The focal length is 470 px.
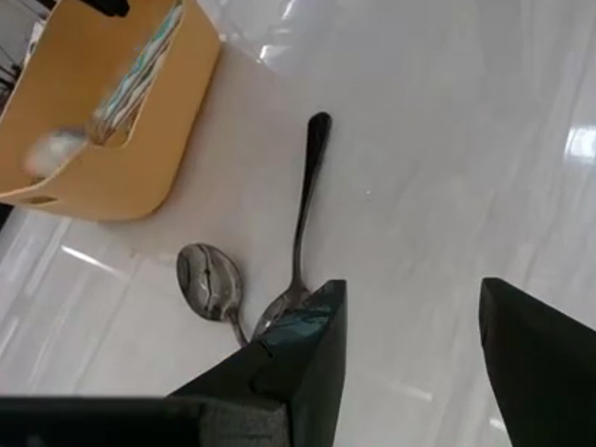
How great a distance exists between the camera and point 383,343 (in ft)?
0.750

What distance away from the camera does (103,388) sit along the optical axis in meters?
0.335

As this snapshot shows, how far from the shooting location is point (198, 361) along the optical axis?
0.295 metres

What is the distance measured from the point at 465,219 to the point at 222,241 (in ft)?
0.545

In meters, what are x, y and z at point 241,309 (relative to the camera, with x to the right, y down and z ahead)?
(-0.033, 0.052, 0.290)

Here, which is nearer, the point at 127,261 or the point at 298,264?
the point at 298,264

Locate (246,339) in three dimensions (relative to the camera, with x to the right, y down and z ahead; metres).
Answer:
(-0.029, 0.068, 0.279)

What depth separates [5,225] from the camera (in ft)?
1.709

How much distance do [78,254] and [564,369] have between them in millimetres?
420

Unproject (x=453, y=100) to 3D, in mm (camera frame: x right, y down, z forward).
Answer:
(90, -71, 260)

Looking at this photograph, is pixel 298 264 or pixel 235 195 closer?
pixel 298 264

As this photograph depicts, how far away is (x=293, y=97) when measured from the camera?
0.342m

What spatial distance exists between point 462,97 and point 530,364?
0.215 meters

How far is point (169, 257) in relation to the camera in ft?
1.151

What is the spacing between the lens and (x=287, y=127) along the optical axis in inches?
13.09

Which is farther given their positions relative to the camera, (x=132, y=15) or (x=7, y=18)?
(x=7, y=18)

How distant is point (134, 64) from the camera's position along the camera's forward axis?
40.9 cm

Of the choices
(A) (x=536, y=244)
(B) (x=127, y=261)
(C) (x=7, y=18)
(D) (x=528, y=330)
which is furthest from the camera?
(C) (x=7, y=18)

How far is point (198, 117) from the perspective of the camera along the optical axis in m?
0.399

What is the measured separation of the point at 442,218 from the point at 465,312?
5.1 cm

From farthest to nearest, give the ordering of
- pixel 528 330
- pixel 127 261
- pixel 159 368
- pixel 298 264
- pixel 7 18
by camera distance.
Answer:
pixel 7 18 > pixel 127 261 > pixel 159 368 > pixel 298 264 > pixel 528 330

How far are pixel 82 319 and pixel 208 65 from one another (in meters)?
0.222

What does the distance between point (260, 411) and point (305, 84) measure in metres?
0.314
